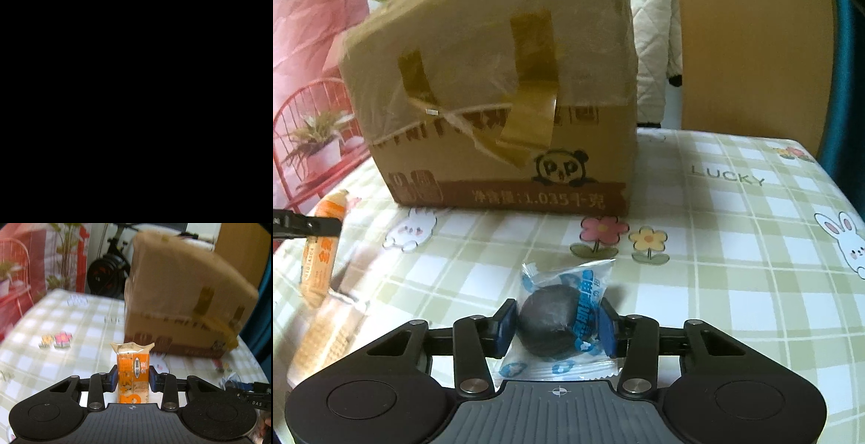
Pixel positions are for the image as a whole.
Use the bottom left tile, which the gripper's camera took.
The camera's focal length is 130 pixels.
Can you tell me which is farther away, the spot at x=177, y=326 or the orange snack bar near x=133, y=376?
spot at x=177, y=326
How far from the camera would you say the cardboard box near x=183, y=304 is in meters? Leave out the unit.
0.202
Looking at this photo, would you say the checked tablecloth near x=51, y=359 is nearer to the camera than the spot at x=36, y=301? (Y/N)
Y
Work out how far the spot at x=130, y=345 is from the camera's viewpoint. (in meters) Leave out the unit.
0.150
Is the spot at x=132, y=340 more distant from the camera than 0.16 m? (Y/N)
Y
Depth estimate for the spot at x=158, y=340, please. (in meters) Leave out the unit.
0.257
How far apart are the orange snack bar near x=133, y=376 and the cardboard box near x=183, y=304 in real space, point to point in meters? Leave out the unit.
0.145
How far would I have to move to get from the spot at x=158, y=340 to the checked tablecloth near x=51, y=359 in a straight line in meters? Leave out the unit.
0.222
